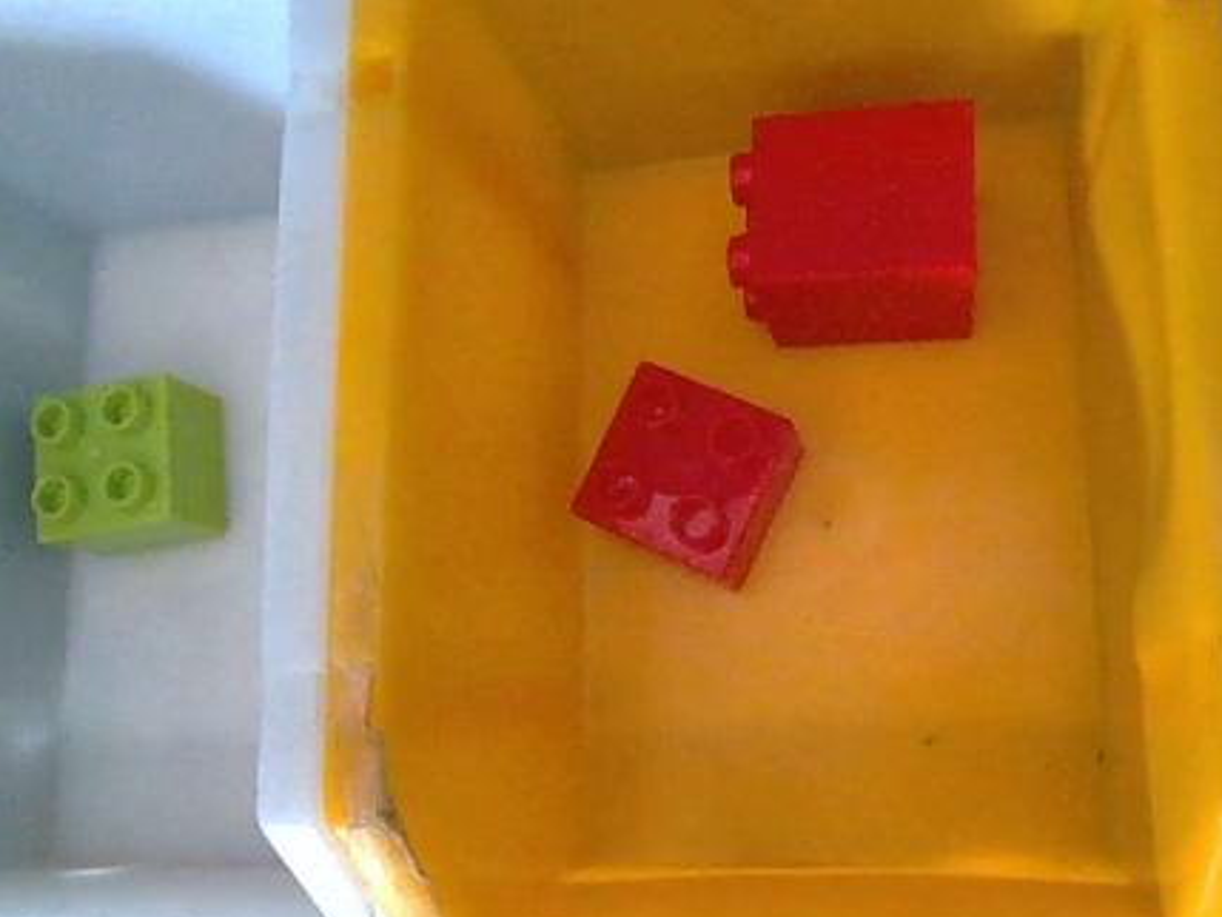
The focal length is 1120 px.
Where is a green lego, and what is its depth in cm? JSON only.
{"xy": [129, 459], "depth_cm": 22.9}
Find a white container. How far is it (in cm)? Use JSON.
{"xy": [72, 55], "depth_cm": 19.2}
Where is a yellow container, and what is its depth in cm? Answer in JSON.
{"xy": [810, 895], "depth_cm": 17.6}
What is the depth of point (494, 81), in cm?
18.9
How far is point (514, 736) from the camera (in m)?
0.18
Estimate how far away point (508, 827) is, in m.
0.18
